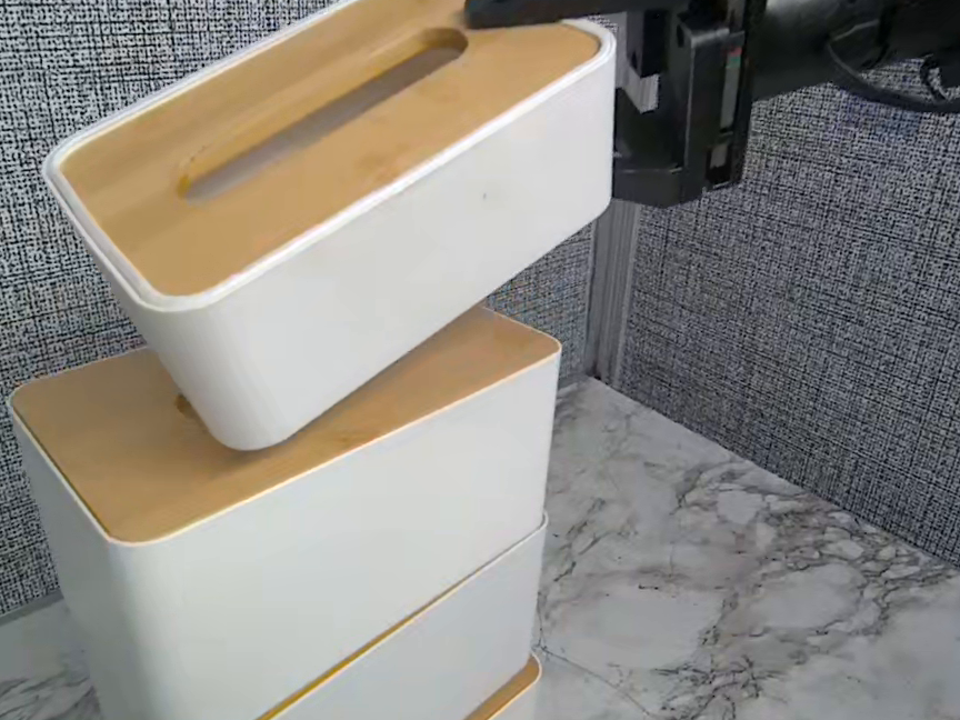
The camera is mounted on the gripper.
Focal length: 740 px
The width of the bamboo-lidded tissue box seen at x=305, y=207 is 123 mm.
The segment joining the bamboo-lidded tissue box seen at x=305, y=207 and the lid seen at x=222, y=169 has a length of 51 mm.
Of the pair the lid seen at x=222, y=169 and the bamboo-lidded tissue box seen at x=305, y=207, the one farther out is the lid.
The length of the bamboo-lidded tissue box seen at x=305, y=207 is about 174 mm.
